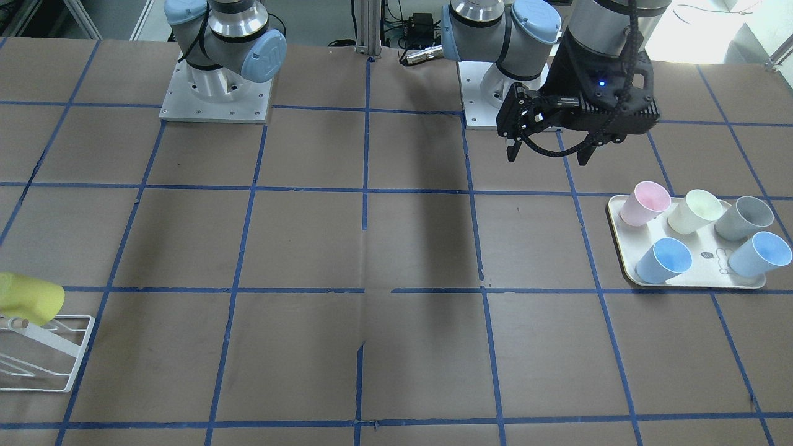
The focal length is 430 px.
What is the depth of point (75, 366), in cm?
74.9
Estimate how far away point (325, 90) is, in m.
1.114
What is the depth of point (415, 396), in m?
0.761
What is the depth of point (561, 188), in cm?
99.3
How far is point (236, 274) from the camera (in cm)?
85.7
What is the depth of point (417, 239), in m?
0.911
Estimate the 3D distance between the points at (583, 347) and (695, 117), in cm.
74.3
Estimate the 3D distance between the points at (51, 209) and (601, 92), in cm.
105.3
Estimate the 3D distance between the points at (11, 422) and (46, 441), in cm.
7.2
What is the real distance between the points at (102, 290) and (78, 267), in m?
0.075
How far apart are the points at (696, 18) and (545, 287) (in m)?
2.846
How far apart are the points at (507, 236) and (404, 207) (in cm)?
23.0
